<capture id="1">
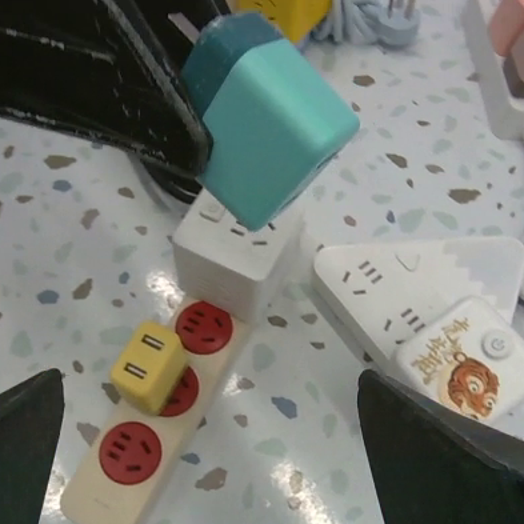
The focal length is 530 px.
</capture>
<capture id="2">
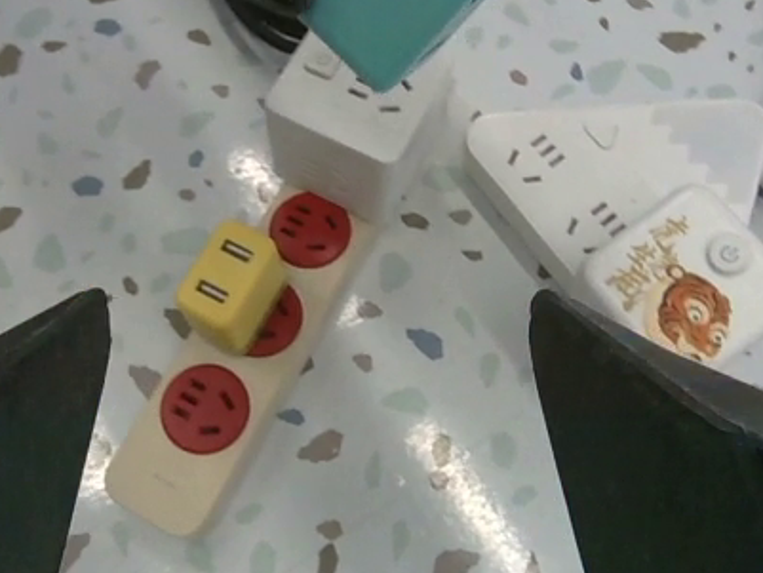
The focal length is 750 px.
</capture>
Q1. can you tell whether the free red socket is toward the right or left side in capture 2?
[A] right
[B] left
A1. B

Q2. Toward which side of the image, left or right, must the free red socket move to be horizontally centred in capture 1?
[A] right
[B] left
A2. A

